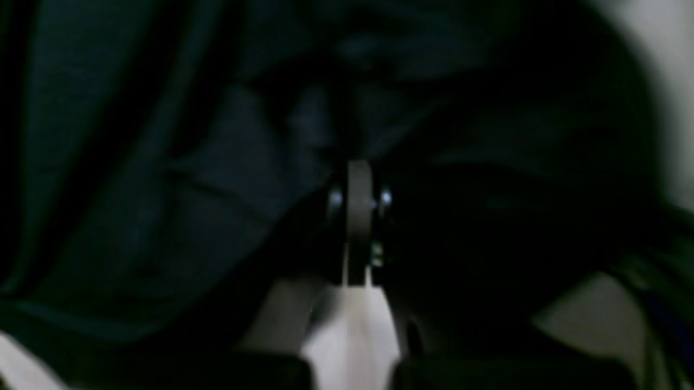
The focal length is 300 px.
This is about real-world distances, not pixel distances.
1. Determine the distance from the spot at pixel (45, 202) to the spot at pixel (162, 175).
9.6 cm
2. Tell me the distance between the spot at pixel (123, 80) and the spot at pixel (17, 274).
18.7 cm
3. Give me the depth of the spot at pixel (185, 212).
15.8 cm
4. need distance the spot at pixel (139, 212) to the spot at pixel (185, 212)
3.1 cm
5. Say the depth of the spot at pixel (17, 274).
20.9 cm
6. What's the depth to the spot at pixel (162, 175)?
15.3 cm
